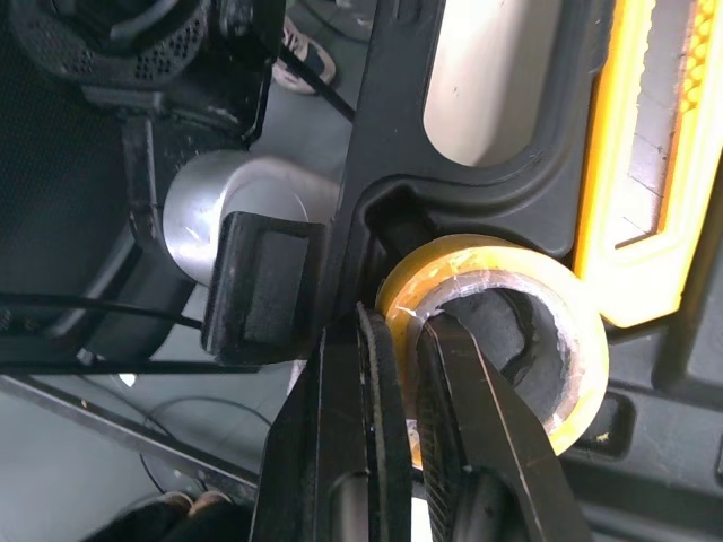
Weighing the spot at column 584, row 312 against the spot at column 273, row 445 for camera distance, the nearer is the spot at column 273, row 445.
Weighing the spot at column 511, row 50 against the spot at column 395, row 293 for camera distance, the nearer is the spot at column 395, row 293.
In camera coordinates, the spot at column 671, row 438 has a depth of 10.4 cm.
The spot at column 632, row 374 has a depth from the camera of 10.5 cm.
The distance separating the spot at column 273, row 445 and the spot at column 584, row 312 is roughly 6.8 cm.
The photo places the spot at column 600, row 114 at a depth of 10.0 cm.
